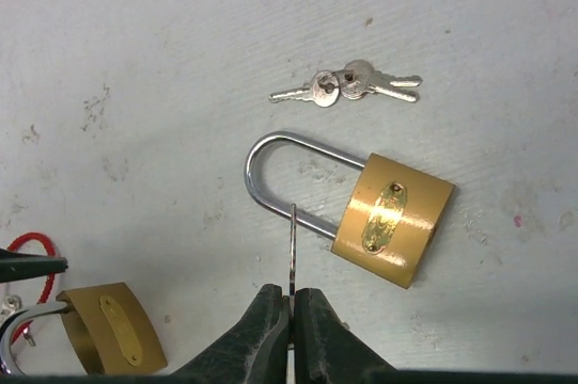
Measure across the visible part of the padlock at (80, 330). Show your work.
Physical span ~ 4.5 cm
Endpoints: (80, 288), (80, 362)
Span in the image = 362 - 288 = 74 px
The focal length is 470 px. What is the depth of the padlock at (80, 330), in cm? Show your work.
Distance from the camera = focal length * physical span / span in the image = 470 * 4.5 / 74 = 28.6 cm
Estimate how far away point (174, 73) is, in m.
0.302
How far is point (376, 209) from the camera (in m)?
0.234
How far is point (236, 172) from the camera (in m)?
0.285
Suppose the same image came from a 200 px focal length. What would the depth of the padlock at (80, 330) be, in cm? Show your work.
Distance from the camera = focal length * physical span / span in the image = 200 * 4.5 / 74 = 12.2 cm
